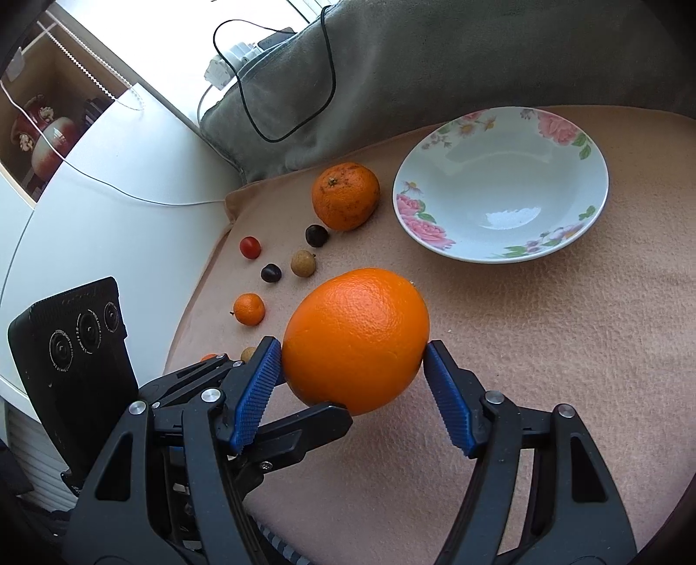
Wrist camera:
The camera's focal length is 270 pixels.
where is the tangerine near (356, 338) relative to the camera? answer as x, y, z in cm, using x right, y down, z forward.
[0.2, 2.3, 9.7]
